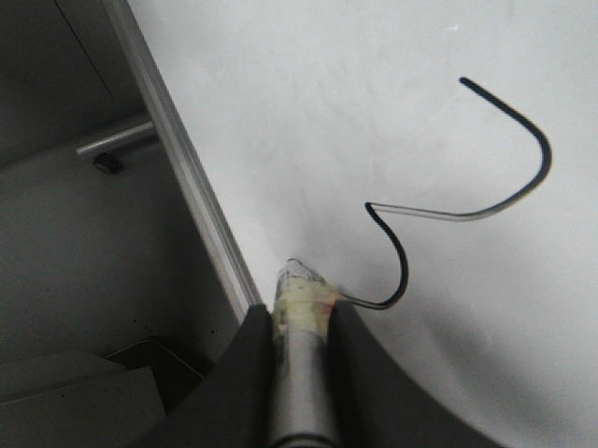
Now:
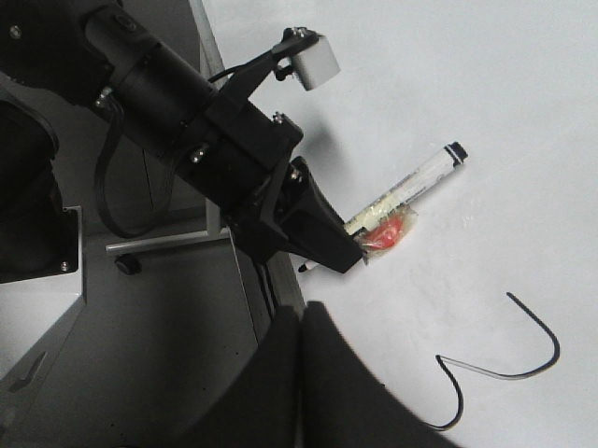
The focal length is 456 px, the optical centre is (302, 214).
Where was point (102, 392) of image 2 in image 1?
[118, 292]
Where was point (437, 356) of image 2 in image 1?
[367, 204]
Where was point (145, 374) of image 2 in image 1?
[155, 268]
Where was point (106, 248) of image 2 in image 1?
[77, 152]
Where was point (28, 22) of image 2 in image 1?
moved
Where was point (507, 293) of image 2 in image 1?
[461, 79]
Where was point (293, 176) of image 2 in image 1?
out of view
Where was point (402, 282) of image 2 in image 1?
[311, 105]
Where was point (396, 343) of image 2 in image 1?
[314, 198]
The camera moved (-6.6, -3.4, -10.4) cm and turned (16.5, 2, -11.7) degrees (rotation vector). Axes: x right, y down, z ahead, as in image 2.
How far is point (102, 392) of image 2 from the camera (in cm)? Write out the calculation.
Match in image 1: (118, 292)
Lens distortion: small
With the camera's turn undone = (118, 292) rotated by (-16.5, -2, 11.7) degrees = (55, 393)
Disparity in x = 55 − 102 = -47 px
Pixels from centre = 55 − 302 = -247 px
Depth = (focal length × move right − pixels from centre × move ahead) / disparity = (456 × (-6.6) − (-247) × (-10.4)) / (-47) = (-3009.6 − 2568.8) / (-47) = -5578.4 / (-47) = 118.7 cm
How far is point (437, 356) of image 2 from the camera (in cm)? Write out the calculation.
Match in image 1: (367, 204)
Lens distortion: small
With the camera's turn undone = (367, 204) rotated by (-16.5, -2, 11.7) degrees = (340, 350)
Disparity in x = 340 − 437 = -97 px
Pixels from centre = 340 − 302 = 38 px
Depth = (focal length × move right − pixels from centre × move ahead) / disparity = (456 × (-6.6) − 38 × (-10.4)) / (-97) = (-3009.6 − (-395.2)) / (-97) = -2614.4 / (-97) = 27.0 cm
